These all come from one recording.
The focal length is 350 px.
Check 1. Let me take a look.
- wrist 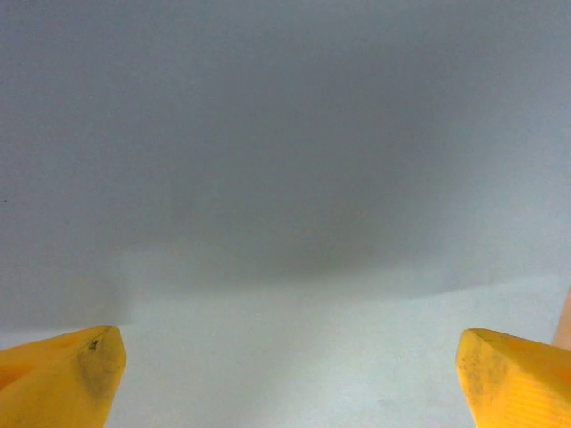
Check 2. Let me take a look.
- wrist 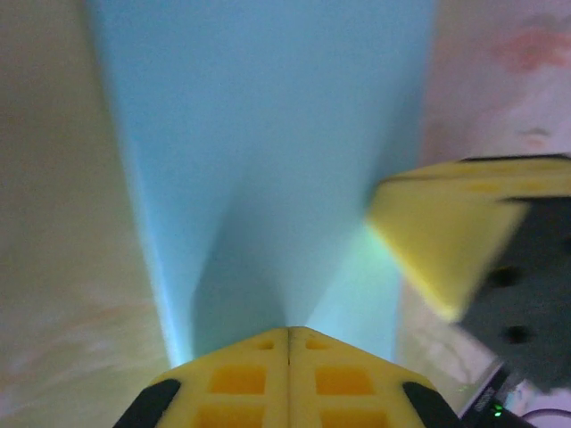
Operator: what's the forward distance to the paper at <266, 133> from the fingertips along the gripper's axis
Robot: 8mm
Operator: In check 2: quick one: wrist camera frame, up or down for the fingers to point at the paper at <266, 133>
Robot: up
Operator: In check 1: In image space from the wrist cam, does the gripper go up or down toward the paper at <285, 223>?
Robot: up
